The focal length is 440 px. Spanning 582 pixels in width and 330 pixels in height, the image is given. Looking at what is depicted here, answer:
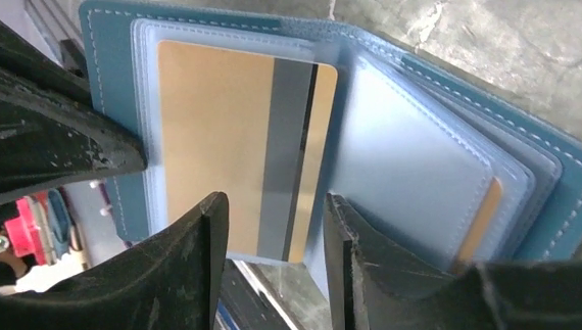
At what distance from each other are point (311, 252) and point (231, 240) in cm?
3.2

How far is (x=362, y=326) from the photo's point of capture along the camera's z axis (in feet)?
0.237

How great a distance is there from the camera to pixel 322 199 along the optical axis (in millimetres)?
154

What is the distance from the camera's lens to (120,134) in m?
0.148

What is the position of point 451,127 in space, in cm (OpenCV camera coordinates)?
(3.8, -0.9, 10.3)

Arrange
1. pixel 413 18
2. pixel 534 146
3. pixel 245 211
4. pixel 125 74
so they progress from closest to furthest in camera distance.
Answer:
pixel 534 146
pixel 413 18
pixel 125 74
pixel 245 211

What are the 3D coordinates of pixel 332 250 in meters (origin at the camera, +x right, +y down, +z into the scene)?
(0.011, 0.023, 0.120)

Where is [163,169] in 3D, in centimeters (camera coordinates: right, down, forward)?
(-4.5, 0.1, 15.8)

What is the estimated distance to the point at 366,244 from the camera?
9.8 cm

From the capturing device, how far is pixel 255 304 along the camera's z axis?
0.822ft

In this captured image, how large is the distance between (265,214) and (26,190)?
84 millimetres

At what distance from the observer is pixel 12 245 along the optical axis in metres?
1.262

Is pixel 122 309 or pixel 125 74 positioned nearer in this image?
pixel 122 309

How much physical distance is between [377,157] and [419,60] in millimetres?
29

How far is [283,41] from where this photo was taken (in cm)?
12.3

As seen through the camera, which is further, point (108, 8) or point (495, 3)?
point (108, 8)

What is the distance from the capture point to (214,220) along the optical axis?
0.129 metres

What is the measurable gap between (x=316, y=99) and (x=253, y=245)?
0.069m

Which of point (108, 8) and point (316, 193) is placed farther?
point (316, 193)

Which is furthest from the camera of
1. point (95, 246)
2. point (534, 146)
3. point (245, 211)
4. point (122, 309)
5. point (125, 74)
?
point (95, 246)

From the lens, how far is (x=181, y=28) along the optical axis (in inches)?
4.94
